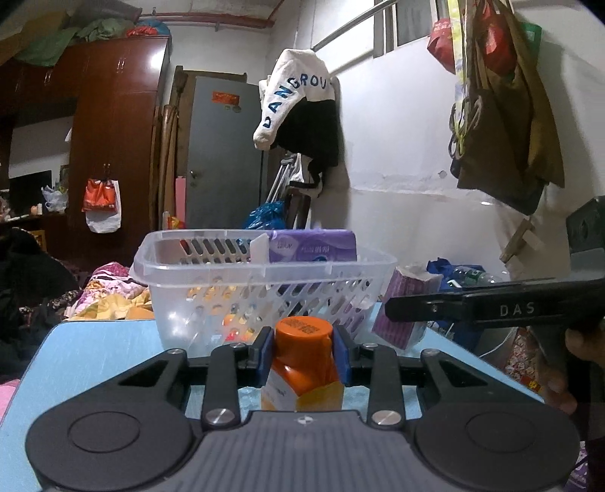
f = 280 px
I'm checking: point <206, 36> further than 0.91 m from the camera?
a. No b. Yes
b. Yes
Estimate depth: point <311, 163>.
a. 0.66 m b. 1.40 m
b. 1.40 m
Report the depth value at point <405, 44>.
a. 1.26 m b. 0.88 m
b. 0.88 m
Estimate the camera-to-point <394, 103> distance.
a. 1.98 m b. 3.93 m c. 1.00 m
c. 1.00 m
